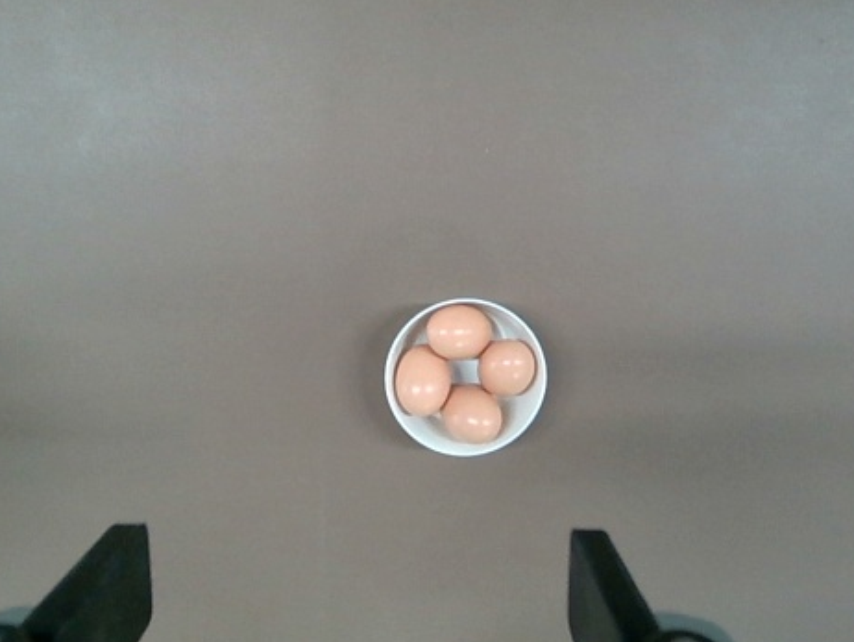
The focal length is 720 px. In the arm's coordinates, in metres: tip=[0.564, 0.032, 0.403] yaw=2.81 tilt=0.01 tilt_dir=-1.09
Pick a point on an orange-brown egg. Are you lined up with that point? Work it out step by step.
Orange-brown egg: at (472, 415)
Going straight down, the gripper lands at: (399, 304)
Offset right in the picture ≈ 0.054 m
Offset up in the picture ≈ -0.079 m
Picture right, in the arm's axes = (cos(yaw), sin(yaw)) = (cos(2.81), sin(2.81)) = (-0.946, 0.326)
Picture up, in the arm's axes = (-sin(yaw), cos(yaw)) = (-0.326, -0.946)
Move = offset right × picture right + offset up × picture up = 0.054 × (-0.946, 0.326) + (-0.079) × (-0.326, -0.946) = (-0.025, 0.092) m
Target = tip + move = (0.564, 0.032) + (-0.025, 0.092) = (0.539, 0.124) m
Distance to move = √((-0.025)² + 0.092²) = 0.095 m
Lined up (within 0.02 m)? 0.095 ≥ 0.02, so no
